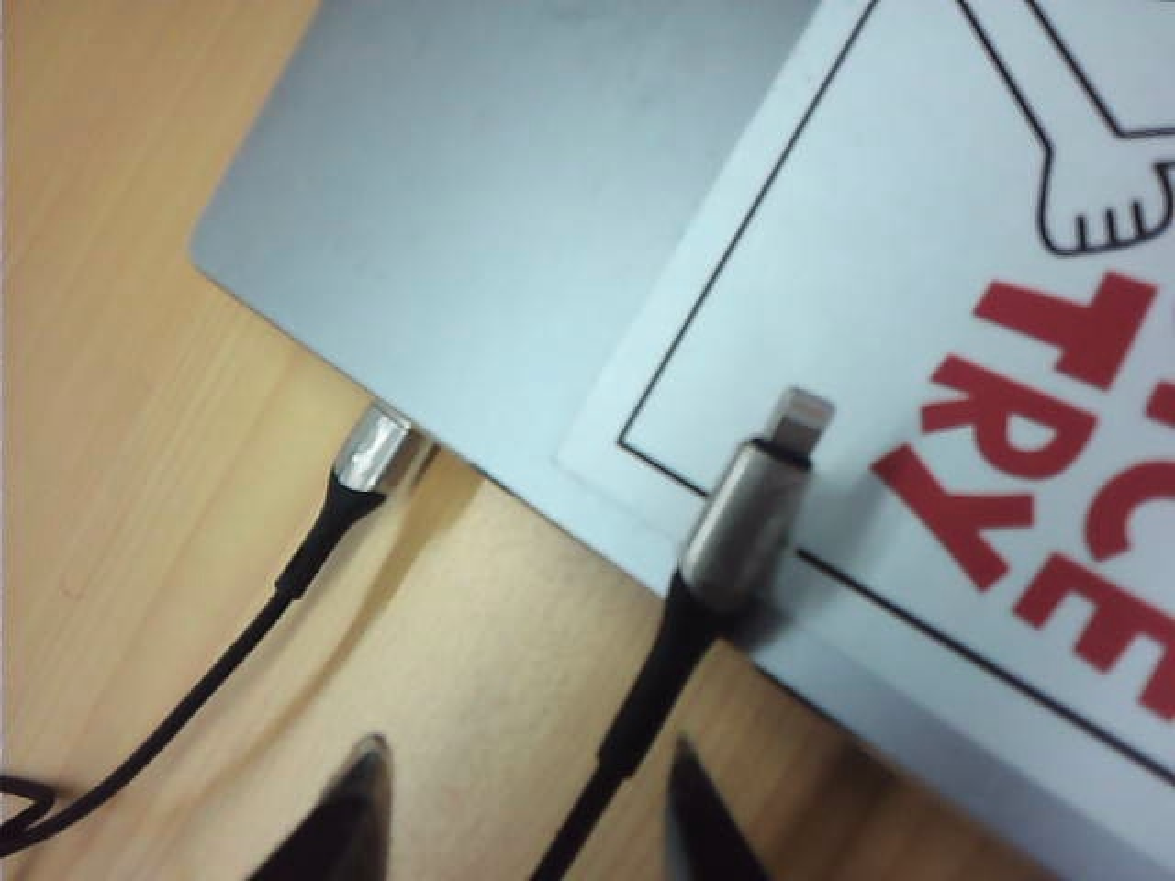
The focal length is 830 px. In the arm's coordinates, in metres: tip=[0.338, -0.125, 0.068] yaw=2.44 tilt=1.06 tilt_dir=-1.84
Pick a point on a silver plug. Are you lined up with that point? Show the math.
Silver plug: at (740, 536)
Spot straight below the gripper: (590, 780)
Error right in the image: about 0.026 m
Error up in the image: about 0.025 m
Image right, in the arm's axes = (cos(yaw), sin(yaw)) = (cos(2.44), sin(2.44)) = (-0.764, 0.645)
Image up, in the arm's axes = (-sin(yaw), cos(yaw)) = (-0.645, -0.764)
Move = error right * image right + error up * image up = 0.026 * (-0.764, 0.645) + 0.025 * (-0.645, -0.764) = (-0.036, -0.002) m
New position = tip + move = (0.338, -0.125) + (-0.036, -0.002) = (0.302, -0.127) m
Distance to move = sqrt((-0.036)^2 + (-0.002)^2) = 0.036 m
Lined up (within 0.02 m)? 0.036 >= 0.02, so no
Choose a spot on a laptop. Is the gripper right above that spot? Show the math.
Laptop: at (573, 228)
Spot straight below the gripper: (590, 780)
Error right in the image: about -0.003 m
Error up in the image: about 0.083 m
Image right, in the arm's axes = (cos(yaw), sin(yaw)) = (cos(2.44), sin(2.44)) = (-0.764, 0.645)
Image up, in the arm's axes = (-sin(yaw), cos(yaw)) = (-0.645, -0.764)
Move = error right * image right + error up * image up = -0.003 * (-0.764, 0.645) + 0.083 * (-0.645, -0.764) = (-0.051, -0.065) m
New position = tip + move = (0.338, -0.125) + (-0.051, -0.065) = (0.287, -0.190) m
Distance to move = sqrt((-0.051)^2 + (-0.065)^2) = 0.083 m
Lined up (within 0.02 m)? 0.083 >= 0.02, so no
